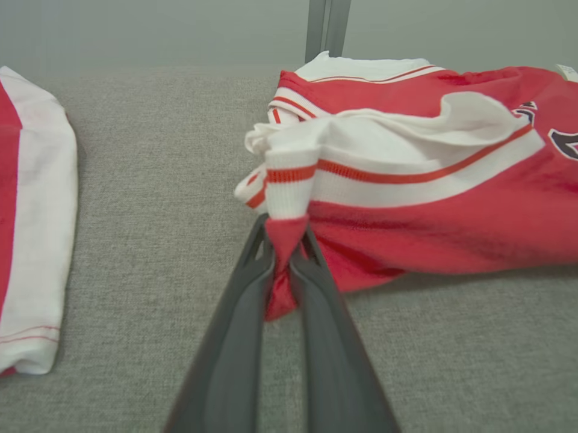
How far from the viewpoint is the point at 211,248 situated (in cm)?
15.3

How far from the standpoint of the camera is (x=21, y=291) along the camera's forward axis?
12.4cm

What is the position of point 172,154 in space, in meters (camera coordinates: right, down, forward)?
(-0.081, -0.044, 0.200)

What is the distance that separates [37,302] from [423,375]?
16.7 cm

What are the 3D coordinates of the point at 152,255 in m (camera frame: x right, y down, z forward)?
(-0.070, 0.020, 0.148)

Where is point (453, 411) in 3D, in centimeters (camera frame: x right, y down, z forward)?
(6.3, 7.5, 11.7)

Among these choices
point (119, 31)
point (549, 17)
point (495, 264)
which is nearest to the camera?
point (495, 264)

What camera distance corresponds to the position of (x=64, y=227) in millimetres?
149

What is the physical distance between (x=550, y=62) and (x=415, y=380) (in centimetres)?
91.6

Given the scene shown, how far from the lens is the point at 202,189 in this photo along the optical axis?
17.8 centimetres

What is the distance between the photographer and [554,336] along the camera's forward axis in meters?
0.136

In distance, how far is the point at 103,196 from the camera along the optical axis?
0.170m

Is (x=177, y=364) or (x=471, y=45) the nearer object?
(x=177, y=364)

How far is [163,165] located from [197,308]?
0.104 m

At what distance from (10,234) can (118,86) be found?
0.196 meters

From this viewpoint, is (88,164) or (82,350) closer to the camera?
(82,350)

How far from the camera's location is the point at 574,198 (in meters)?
0.159

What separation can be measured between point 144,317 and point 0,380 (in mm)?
61

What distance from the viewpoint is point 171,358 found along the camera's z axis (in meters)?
0.120

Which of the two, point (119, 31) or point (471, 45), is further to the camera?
point (471, 45)

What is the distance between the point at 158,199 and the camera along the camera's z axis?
0.172 metres

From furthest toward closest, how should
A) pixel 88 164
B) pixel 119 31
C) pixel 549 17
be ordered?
pixel 549 17 → pixel 119 31 → pixel 88 164

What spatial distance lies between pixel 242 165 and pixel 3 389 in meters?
0.159
